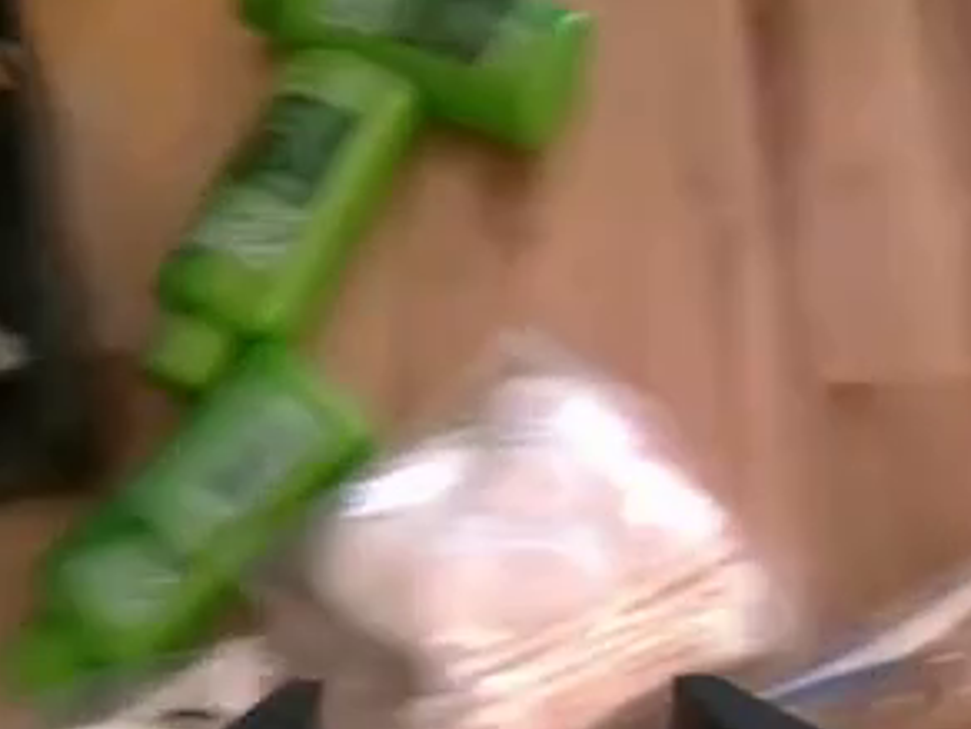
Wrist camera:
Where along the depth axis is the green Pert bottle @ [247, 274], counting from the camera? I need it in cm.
Approximately 25.5 cm.
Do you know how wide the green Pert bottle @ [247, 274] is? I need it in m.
I'd estimate 0.036 m.
